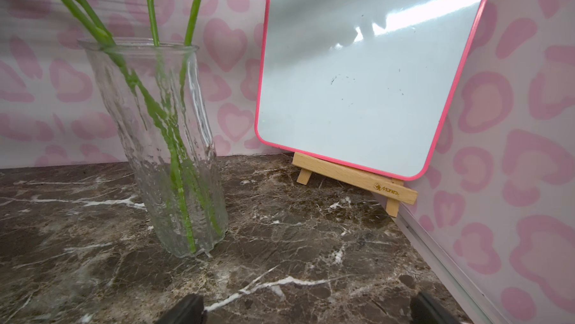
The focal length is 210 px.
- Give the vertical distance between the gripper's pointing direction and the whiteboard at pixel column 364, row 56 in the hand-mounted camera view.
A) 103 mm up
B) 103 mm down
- A
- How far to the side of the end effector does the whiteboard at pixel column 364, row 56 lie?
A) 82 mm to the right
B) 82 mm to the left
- A
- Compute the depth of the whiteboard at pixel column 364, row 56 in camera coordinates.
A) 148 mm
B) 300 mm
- B
